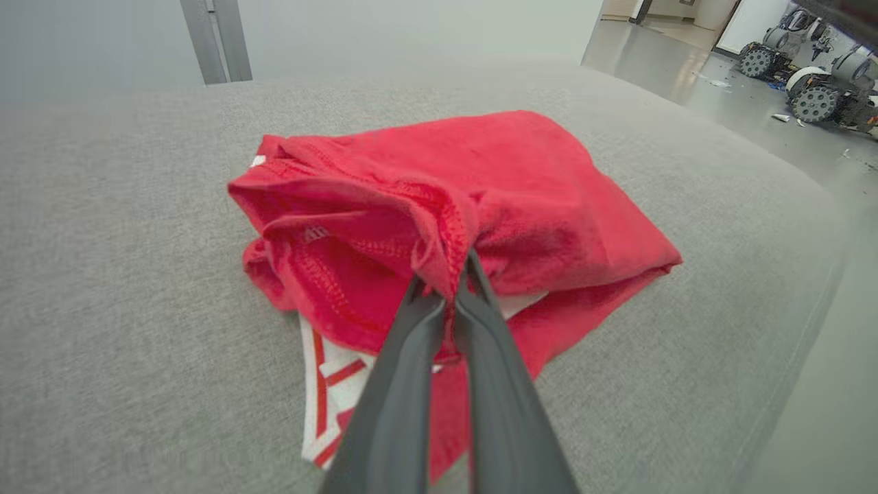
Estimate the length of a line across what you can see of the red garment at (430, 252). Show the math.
Actual size ≈ 22.7 cm
Opposite edges: (246, 271), (658, 230)
Apparent size = √((658 − 246)² + (271 − 230)²) = 414 px
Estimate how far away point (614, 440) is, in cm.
14.3
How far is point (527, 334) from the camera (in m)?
0.16
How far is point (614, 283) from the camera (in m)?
0.19
